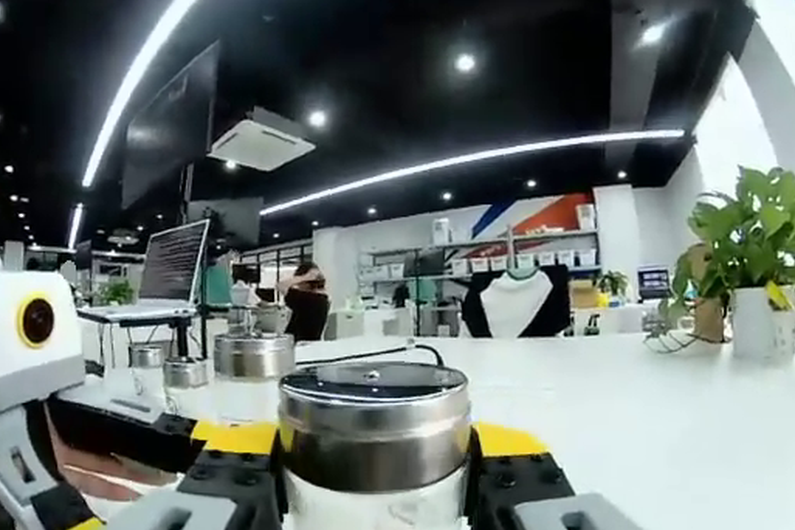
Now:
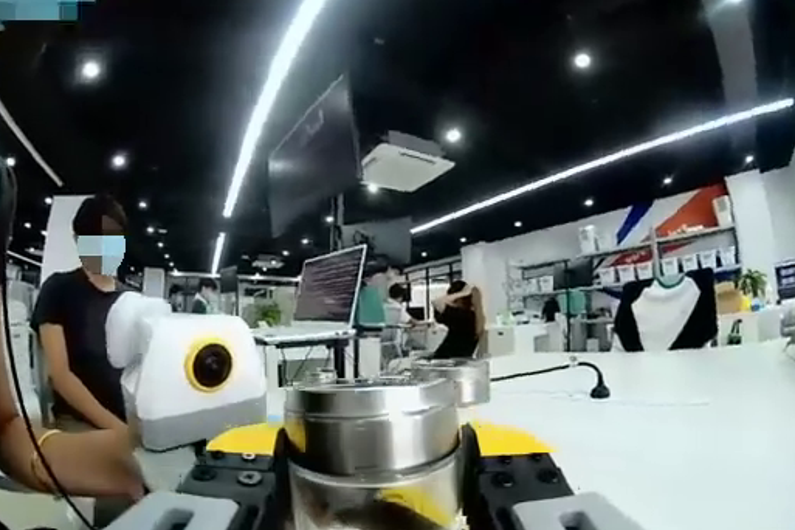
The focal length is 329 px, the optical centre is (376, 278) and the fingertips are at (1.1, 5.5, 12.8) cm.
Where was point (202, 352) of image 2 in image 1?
[29, 307]
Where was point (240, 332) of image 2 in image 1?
[63, 289]
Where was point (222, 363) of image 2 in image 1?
[46, 318]
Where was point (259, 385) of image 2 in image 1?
[79, 342]
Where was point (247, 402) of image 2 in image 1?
[70, 359]
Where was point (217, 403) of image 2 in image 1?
[44, 360]
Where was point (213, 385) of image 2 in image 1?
[39, 341]
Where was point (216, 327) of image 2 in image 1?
[41, 283]
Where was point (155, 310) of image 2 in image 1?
out of view
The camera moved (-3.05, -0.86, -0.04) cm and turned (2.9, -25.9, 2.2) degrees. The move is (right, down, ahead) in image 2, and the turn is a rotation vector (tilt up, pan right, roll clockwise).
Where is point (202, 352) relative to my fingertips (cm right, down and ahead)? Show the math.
Match in image 1: (29, 307)
Lens distortion: too large to triangulate
Depth ≈ 13.3 cm
Right of the camera ≈ -8.0 cm
Down from the camera ≈ 3.4 cm
From the fingertips = (right, down, depth) - fingertips = (-8.0, 3.4, 13.3) - (1.1, 5.5, 12.8) = (-9.1, -2.1, 0.5) cm
Is that point where the fingertips would close? no
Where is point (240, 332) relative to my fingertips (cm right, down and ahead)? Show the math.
Match in image 1: (63, 289)
Lens distortion: too large to triangulate
Depth ≈ 15.5 cm
Right of the camera ≈ -6.9 cm
Down from the camera ≈ 2.7 cm
From the fingertips = (right, down, depth) - fingertips = (-6.9, 2.7, 15.5) - (1.1, 5.5, 12.8) = (-8.0, -2.8, 2.7) cm
Is that point where the fingertips would close? no
